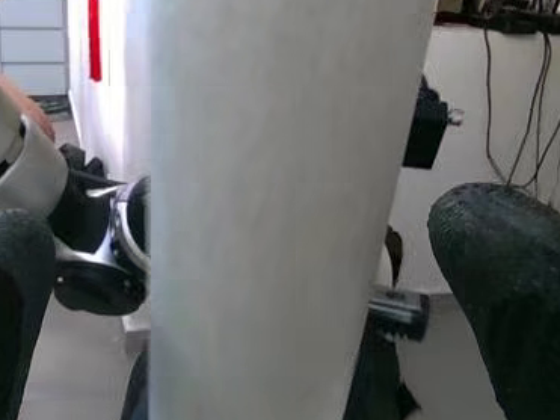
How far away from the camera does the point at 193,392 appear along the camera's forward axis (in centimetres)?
10.6

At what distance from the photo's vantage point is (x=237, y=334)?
0.100 meters

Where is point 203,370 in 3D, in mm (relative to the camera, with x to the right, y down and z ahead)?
(-13, 26, 103)

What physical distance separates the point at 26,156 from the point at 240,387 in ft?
0.827

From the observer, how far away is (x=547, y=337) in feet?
0.252

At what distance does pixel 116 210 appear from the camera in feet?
1.159

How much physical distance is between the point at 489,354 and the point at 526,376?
10mm

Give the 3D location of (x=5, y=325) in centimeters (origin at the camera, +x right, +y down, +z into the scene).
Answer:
(-3.5, 1.5, 7.7)

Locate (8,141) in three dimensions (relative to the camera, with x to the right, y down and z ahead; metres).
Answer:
(-0.141, -0.035, 0.302)

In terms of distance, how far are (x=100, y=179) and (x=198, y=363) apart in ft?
1.024

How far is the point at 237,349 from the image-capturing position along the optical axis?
3.98 inches

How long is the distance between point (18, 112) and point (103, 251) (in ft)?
0.314

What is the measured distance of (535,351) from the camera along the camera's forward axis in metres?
0.079

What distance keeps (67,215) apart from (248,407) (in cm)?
27.7

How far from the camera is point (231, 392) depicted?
4.11 inches

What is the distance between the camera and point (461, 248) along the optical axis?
0.321 feet

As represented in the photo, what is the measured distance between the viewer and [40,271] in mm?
91
